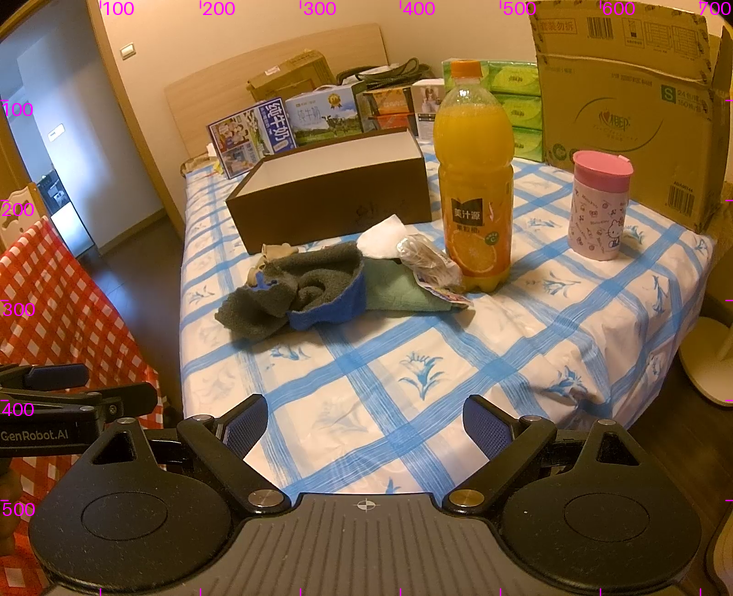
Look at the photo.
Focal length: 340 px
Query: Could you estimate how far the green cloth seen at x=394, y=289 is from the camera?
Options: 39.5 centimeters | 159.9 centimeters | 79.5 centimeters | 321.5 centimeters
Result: 39.5 centimeters
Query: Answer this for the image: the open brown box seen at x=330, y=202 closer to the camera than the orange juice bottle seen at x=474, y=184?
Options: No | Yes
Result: No
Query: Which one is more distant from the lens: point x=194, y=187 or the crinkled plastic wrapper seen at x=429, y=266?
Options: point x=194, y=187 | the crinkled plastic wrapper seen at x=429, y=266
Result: point x=194, y=187
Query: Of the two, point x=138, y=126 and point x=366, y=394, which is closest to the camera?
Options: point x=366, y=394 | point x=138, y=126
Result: point x=366, y=394
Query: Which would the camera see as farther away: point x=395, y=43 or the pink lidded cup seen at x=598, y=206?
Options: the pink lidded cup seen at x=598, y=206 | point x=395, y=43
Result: point x=395, y=43
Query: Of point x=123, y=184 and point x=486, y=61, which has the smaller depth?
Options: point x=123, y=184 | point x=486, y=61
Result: point x=486, y=61
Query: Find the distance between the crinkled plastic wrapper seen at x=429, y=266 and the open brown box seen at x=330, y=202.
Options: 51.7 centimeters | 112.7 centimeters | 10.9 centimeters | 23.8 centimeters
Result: 23.8 centimeters
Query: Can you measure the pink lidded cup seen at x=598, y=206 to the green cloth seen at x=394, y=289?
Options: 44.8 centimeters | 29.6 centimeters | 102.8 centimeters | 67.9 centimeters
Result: 29.6 centimeters
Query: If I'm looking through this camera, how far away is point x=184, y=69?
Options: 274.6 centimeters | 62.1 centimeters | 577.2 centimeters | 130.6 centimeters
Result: 130.6 centimeters
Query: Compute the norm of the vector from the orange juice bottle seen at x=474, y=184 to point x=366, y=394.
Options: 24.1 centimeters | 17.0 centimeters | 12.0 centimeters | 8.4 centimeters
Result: 24.1 centimeters
